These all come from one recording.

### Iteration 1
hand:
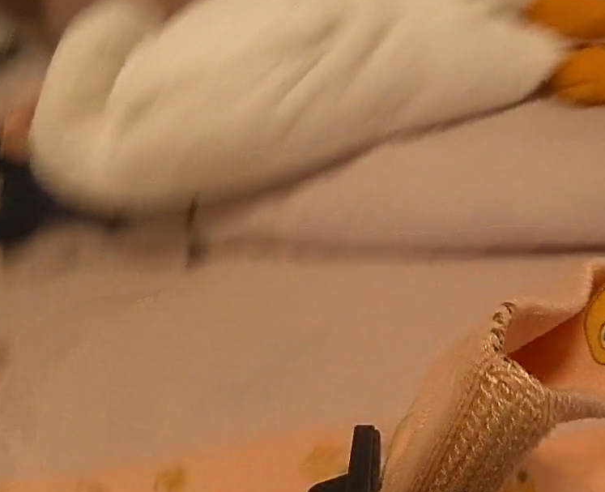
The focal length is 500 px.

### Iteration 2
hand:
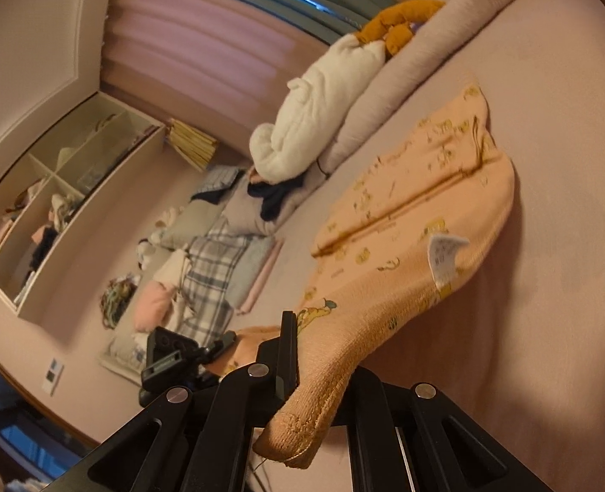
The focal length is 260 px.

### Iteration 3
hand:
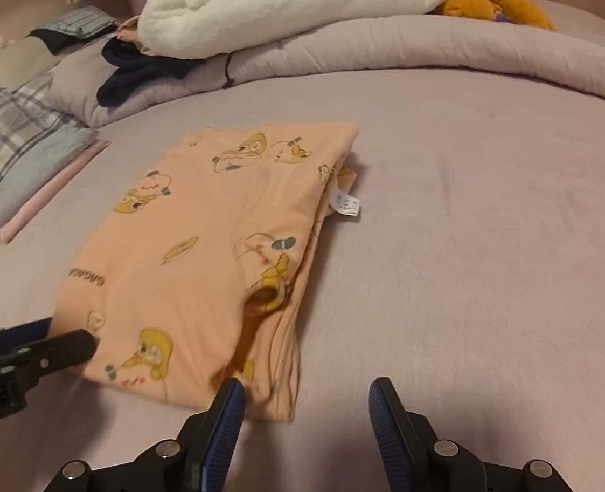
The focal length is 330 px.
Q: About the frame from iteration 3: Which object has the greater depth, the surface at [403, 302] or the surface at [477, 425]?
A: The surface at [403, 302] is the more distant one.
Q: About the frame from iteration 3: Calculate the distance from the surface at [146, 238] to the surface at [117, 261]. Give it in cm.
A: Looks like 2.4 centimetres.
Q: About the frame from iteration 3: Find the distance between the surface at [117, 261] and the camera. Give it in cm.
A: Approximately 19.2 centimetres.
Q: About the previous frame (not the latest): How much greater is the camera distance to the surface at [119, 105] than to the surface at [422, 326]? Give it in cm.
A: 124.4 centimetres.
